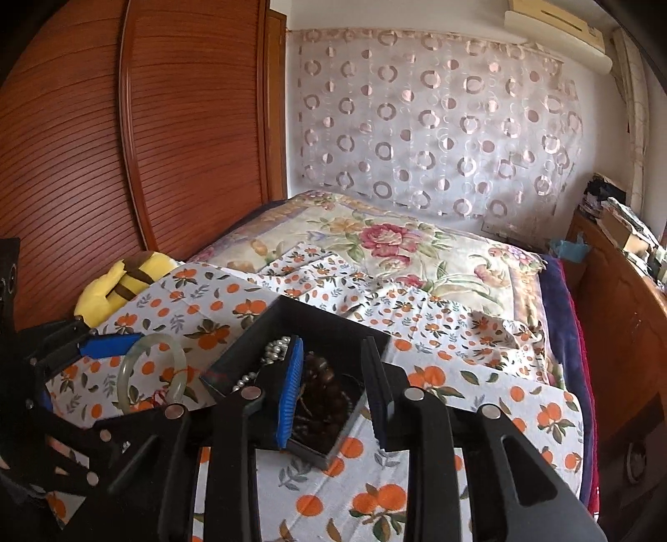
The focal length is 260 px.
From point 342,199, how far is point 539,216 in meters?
1.500

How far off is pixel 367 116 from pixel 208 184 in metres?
1.377

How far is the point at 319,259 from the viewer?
3.111ft

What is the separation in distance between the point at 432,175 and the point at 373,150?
1.629ft

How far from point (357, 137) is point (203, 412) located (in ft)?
6.931

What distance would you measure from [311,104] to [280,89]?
11.99 inches

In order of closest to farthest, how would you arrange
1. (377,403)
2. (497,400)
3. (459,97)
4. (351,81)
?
(377,403), (497,400), (459,97), (351,81)

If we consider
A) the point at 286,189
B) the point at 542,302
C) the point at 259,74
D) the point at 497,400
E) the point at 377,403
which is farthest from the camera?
the point at 286,189

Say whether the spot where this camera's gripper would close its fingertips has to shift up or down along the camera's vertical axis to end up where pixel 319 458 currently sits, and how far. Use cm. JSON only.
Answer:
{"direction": "down", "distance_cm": 8.6}

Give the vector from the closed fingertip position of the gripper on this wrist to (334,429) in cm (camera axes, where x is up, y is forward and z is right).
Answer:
(-8.9, 6.3, 0.1)

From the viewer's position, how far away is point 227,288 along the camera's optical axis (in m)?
0.375

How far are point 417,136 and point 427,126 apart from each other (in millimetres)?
117

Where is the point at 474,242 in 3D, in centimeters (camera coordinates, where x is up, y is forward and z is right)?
(18.5, 107.5, 67.2)

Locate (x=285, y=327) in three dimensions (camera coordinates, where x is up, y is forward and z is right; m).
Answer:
(-0.052, 0.283, -0.053)

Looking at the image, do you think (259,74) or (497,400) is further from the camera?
(259,74)

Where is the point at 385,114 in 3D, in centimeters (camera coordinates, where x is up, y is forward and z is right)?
(125.2, 161.0, 40.0)

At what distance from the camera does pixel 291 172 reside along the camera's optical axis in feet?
7.279

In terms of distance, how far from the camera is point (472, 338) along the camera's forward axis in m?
0.626

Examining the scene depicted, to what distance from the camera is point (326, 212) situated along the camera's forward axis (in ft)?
4.086

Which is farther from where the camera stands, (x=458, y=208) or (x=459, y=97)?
(x=458, y=208)

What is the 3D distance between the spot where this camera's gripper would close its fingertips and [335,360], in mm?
139

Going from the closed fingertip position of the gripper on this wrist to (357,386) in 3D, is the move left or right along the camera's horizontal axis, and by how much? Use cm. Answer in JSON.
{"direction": "right", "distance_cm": 2.3}

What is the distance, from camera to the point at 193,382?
0.242 metres

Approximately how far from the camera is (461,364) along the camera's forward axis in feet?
0.859

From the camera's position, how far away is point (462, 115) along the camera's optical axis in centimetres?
136.1

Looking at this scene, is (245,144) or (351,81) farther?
(351,81)

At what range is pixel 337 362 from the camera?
0.846 feet
